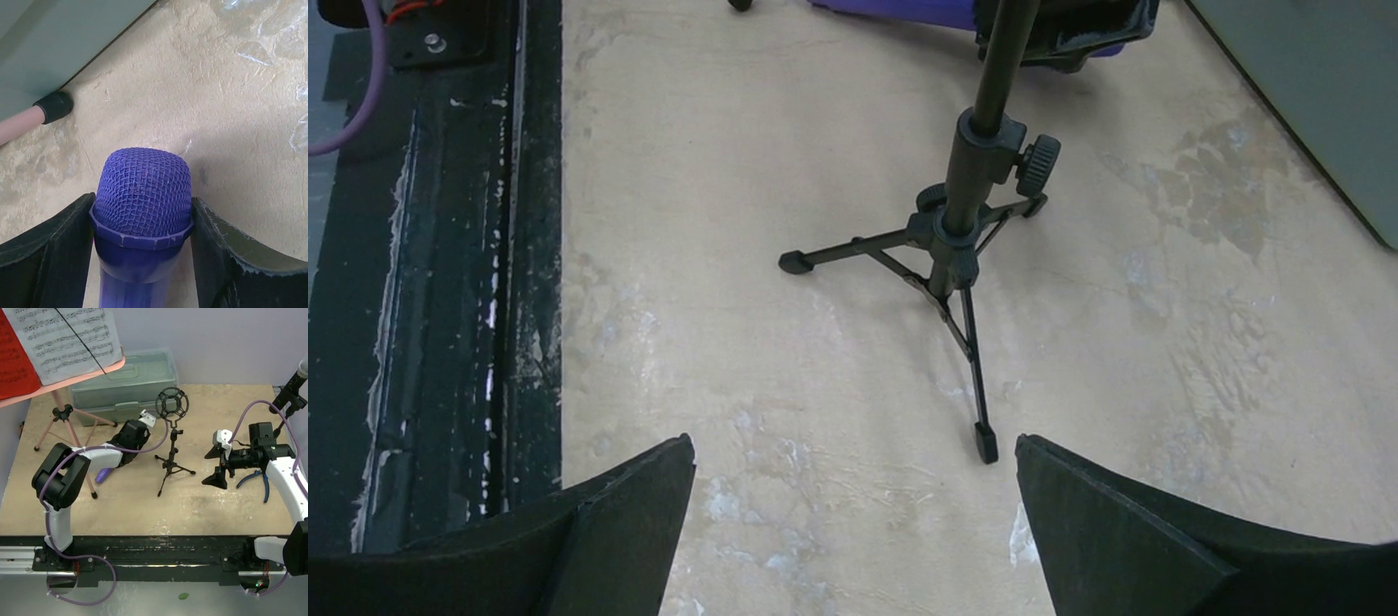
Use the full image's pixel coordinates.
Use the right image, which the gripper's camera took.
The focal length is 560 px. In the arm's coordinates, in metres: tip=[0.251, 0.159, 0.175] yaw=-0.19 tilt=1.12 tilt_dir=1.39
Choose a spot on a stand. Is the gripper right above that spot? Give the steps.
Stand: at (964, 244)
Where the gripper would land: (861, 497)
Error right in the picture ≈ 0.047 m
Error up in the picture ≈ 0.099 m
Picture right, in the arm's axes = (cos(yaw), sin(yaw)) = (cos(-0.19), sin(-0.19)) = (0.982, -0.189)
Picture up, in the arm's axes = (-sin(yaw), cos(yaw)) = (0.189, 0.982)
Move = error right × picture right + error up × picture up = 0.047 × (0.982, -0.189) + 0.099 × (0.189, 0.982) = (0.065, 0.088) m
Target = tip + move = (0.251, 0.159) + (0.065, 0.088) = (0.316, 0.247) m
Distance to move = √(0.065² + 0.088²) = 0.109 m
Lined up (within 0.02 m)? 0.109 ≥ 0.02, so no
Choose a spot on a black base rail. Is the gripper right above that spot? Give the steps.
Black base rail: at (436, 257)
Where the gripper would land: (861, 497)
Error right in the picture ≈ -0.273 m
Error up in the picture ≈ 0.149 m
Picture right, in the arm's axes = (cos(yaw), sin(yaw)) = (cos(-0.19), sin(-0.19)) = (0.982, -0.189)
Picture up, in the arm's axes = (-sin(yaw), cos(yaw)) = (0.189, 0.982)
Move = error right × picture right + error up × picture up = -0.273 × (0.982, -0.189) + 0.149 × (0.189, 0.982) = (-0.240, 0.198) m
Target = tip + move = (0.251, 0.159) + (-0.240, 0.198) = (0.011, 0.357) m
Distance to move = √((-0.240)² + 0.198²) = 0.311 m
Lined up (within 0.02 m)? 0.311 ≥ 0.02, so no
